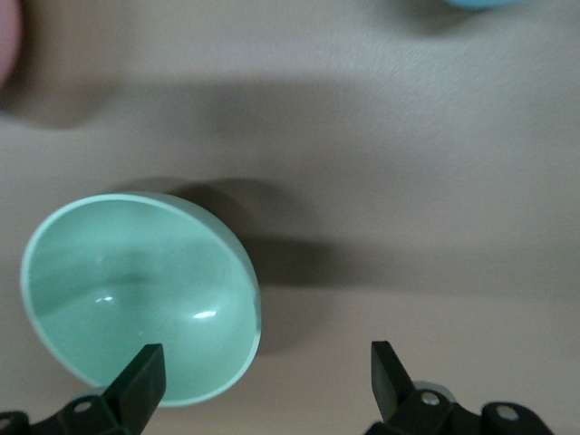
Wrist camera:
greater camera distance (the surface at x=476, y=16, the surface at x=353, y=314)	The surface at x=353, y=314.
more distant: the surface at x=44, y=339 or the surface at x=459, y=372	The surface at x=459, y=372.
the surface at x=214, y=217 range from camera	213 mm.
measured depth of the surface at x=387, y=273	233 mm.
